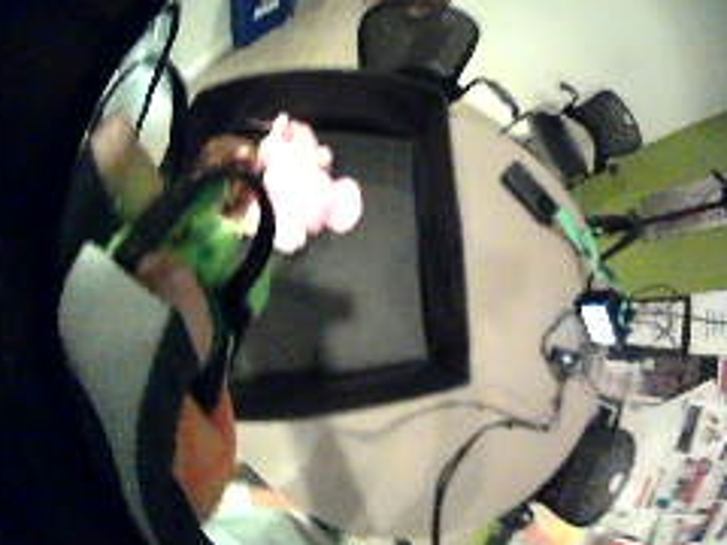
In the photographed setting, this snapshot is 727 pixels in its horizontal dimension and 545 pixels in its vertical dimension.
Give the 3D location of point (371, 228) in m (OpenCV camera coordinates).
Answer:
(0.010, -0.066, 0.375)

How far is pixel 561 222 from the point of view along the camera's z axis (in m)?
0.421

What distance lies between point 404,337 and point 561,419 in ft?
1.471

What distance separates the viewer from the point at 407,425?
0.363m

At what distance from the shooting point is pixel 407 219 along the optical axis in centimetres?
37.8

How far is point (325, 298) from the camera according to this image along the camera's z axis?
35.8 cm

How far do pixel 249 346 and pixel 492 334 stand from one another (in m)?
0.402

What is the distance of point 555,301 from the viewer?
41.7 cm

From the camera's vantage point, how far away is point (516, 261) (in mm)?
419

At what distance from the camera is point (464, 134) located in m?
0.445

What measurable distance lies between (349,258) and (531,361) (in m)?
0.398

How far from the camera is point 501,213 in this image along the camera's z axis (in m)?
0.429

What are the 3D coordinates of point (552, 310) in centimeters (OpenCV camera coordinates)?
(39.4, 8.7, 41.4)

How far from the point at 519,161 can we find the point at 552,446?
2.231 feet

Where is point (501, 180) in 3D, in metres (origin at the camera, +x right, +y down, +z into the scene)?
(0.275, -0.197, 0.434)

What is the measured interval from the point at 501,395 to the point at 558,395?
0.565 ft

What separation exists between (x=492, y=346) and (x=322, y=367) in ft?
0.955

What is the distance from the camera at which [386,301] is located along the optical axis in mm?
363
